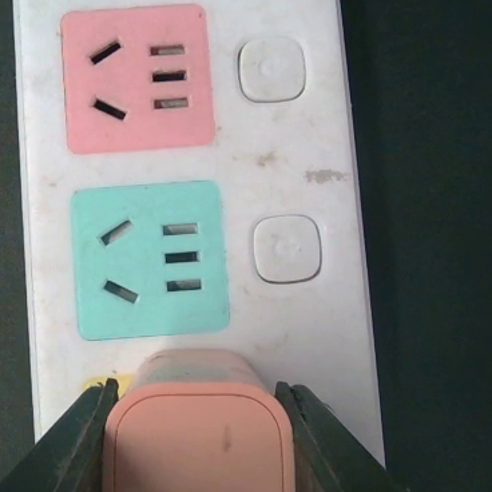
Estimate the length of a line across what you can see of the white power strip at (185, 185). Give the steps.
True size ≈ 7.8 cm
Opposite edges: (24, 193), (356, 177)
Apparent size = sqrt((356 - 24)^2 + (193 - 177)^2) = 332 px
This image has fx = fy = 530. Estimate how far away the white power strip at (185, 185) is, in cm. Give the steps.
Distance = focal length * true size / apparent size = 530 * 7.8 / 332 = 12.5 cm
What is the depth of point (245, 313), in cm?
11.9
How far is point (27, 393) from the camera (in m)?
0.14
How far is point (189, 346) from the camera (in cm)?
11.8
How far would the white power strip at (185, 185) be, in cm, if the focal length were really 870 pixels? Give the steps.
Distance = focal length * true size / apparent size = 870 * 7.8 / 332 = 20.4 cm
